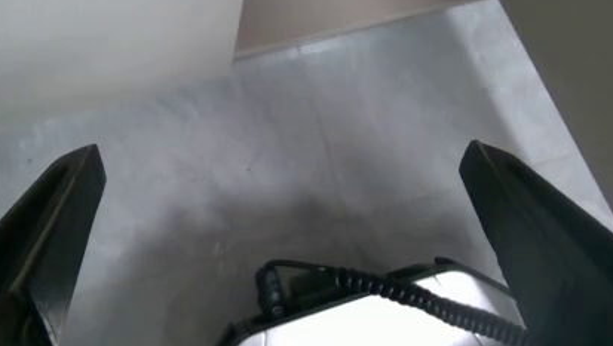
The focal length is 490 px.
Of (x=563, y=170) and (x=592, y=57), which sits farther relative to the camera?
(x=563, y=170)

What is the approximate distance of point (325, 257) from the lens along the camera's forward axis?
28.00 inches

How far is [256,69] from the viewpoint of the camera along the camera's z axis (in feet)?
2.332

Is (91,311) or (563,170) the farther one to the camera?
(563,170)

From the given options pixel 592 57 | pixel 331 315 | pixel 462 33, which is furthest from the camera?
pixel 462 33

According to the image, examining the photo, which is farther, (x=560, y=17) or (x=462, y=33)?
(x=462, y=33)

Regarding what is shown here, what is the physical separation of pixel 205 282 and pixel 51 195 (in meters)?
0.589

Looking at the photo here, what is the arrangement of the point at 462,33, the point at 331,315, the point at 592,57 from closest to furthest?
the point at 331,315, the point at 592,57, the point at 462,33

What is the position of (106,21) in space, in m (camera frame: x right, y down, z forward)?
(-0.152, -0.115, 0.352)

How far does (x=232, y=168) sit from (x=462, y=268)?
0.337 meters

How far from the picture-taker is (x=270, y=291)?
0.482 m

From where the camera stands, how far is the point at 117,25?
0.365 m

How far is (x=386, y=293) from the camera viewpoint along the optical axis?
1.530ft

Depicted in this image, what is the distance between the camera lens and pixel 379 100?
749 millimetres

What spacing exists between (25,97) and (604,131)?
2.137 ft

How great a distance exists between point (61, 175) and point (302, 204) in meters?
0.600

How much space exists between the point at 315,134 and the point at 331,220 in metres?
0.129

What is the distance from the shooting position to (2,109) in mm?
453

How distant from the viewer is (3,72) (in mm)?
372

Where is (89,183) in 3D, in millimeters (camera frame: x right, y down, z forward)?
(-58, 3, 124)

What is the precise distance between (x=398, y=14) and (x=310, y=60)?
16.0 centimetres

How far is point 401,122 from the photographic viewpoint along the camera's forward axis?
0.755m

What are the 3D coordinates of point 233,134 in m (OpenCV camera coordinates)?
(-0.107, -0.056, 0.696)
